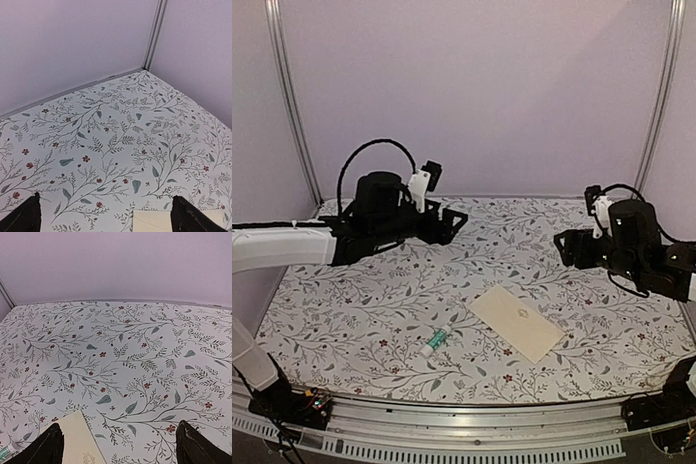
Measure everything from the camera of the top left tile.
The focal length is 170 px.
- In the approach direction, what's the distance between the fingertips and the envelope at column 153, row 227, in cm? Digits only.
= 10.1
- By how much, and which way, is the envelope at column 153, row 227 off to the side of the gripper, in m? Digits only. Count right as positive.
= 0.091
